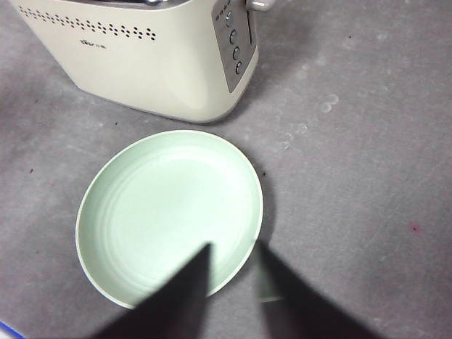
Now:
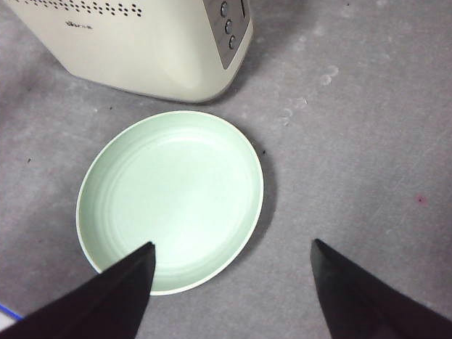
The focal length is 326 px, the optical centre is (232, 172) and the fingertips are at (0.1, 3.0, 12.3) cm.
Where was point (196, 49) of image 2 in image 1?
[204, 73]
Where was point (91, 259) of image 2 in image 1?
[88, 273]
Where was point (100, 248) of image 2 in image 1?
[98, 262]
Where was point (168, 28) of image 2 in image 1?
[179, 52]
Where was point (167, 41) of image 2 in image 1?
[177, 64]
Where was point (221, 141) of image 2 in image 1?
[223, 161]
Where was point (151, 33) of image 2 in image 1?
[162, 56]
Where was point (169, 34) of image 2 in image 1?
[180, 57]
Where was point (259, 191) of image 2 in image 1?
[259, 211]
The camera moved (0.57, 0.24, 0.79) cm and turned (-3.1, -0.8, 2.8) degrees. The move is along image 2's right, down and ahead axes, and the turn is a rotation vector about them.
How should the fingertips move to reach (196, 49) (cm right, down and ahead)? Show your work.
Same point in image 1: (204, 73)
Lens distortion: small
With the camera's turn undone = (204, 73) rotated by (3.1, 0.8, -2.8) degrees = (203, 55)
Disparity in x = 203 - 196 = 7 px, too small to triangulate
Depth ≈ 31.9 cm
Right of the camera = (x - centre x) × depth / focal length = (196 - 232) × 31.9 / 326 = -3.5 cm
Down from the camera = (y - centre y) × depth / focal length = (49 - 172) × 31.9 / 326 = -12.0 cm
Offset = (right, down, depth) - fingertips = (-3.5, -12.0, 31.9) - (0.1, 3.0, 12.3) = (-3.6, -15.0, 19.6) cm
Would the fingertips close on that exact spot? no
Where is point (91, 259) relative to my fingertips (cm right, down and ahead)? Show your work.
Same point in image 1: (88, 273)
Lens distortion: small
With the camera's turn undone = (88, 273) rotated by (3.1, 0.8, -2.8) degrees = (100, 260)
Disparity in x = 100 - 91 = 9 px, too small to triangulate
Depth ≈ 31.8 cm
Right of the camera ≈ -13.6 cm
Down from the camera ≈ 8.4 cm
Offset = (right, down, depth) - fingertips = (-13.6, 8.4, 31.8) - (0.1, 3.0, 12.3) = (-13.7, 5.4, 19.5) cm
Would the fingertips close on that exact spot? no
